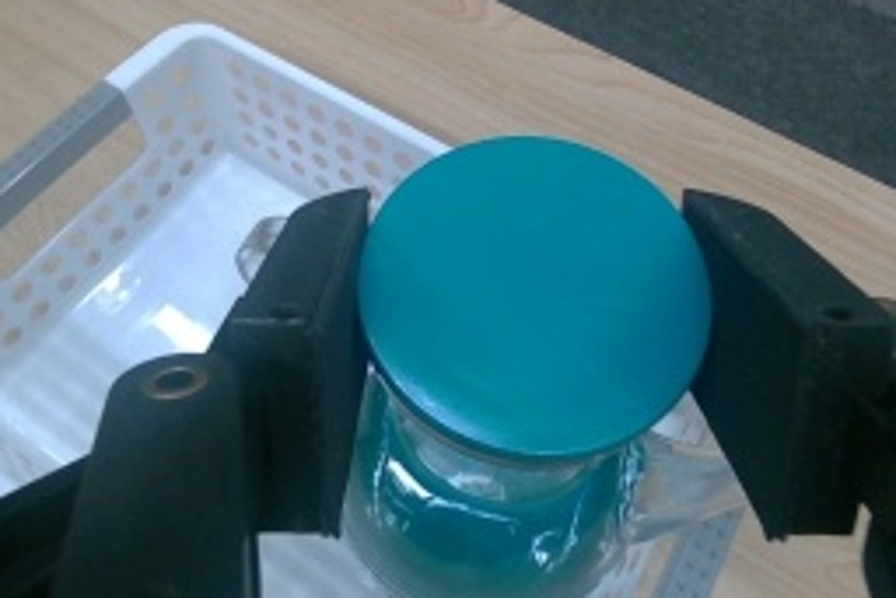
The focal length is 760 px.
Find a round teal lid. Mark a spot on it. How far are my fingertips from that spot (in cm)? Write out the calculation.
Where the fingertips would meet: pixel (516, 257), depth ≈ 11.2 cm
Round teal lid: pixel (533, 267), depth ≈ 8.4 cm
Forward = object depth - fingertip depth = 8.4 - 11.2 = -2.8 cm
Right of the fingertips ≈ 0.0 cm
Down from the fingertips ≈ -0.1 cm
Distance = √(forward² + right² + down²) = √((-2.8)² + 0.0² + (-0.1)²) = 2.8 cm
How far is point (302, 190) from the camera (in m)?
0.353
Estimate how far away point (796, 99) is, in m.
1.209
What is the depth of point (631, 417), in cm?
7.5
